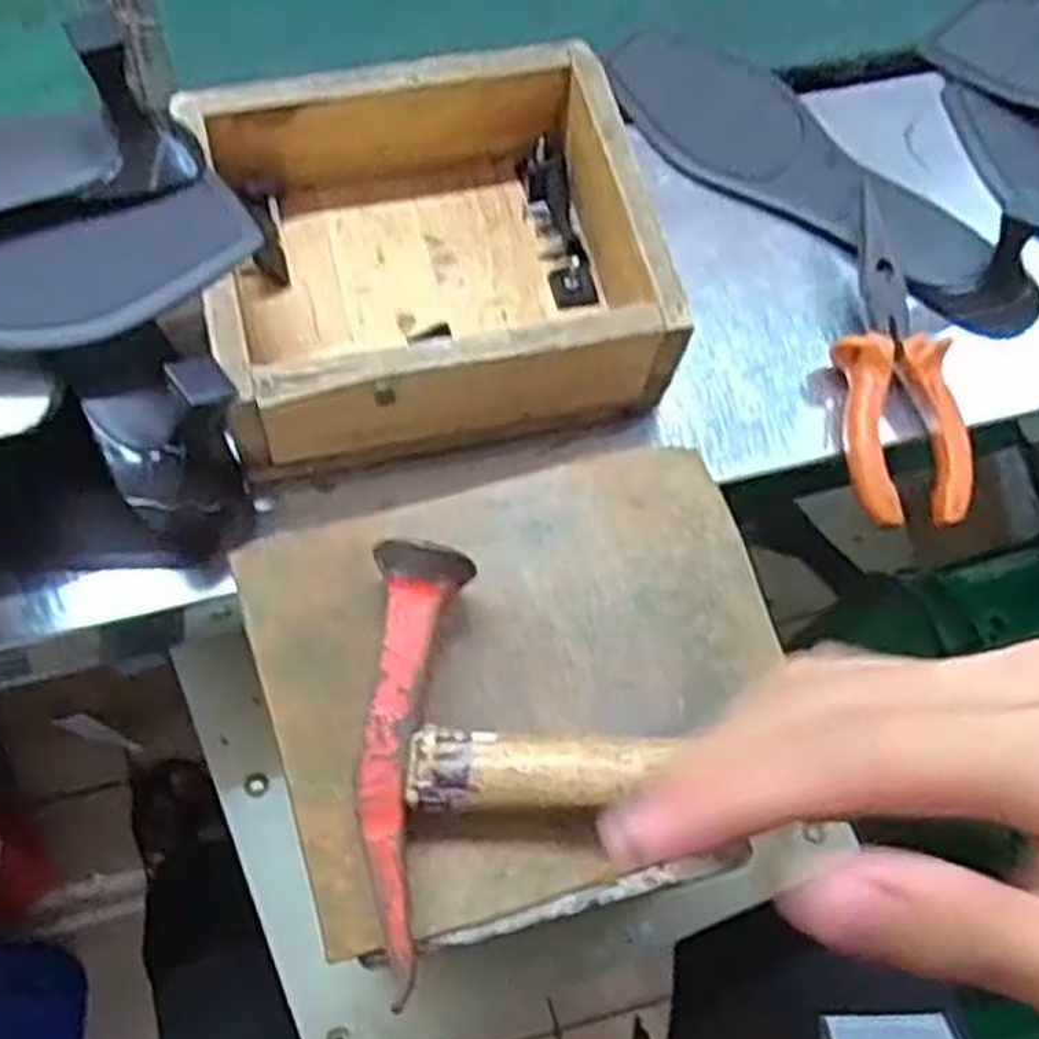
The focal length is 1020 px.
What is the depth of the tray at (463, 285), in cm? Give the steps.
Edge pixels: (202, 299), (663, 233)
Actual span across the view ≈ 19.4 cm
Span in the image = √((663 − 202)² + (299 − 233)²) = 466 px
Depth = focal length × actual span / span in the image = 1020 × 19.4 / 466 = 42.5 cm
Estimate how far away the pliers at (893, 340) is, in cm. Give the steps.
Edge pixels: (864, 182), (936, 526)
Actual span across the view ≈ 15.4 cm
Span in the image = √((936 − 864)² + (526 − 182)²) = 351 px
Depth = focal length × actual span / span in the image = 1020 × 15.4 / 351 = 44.8 cm
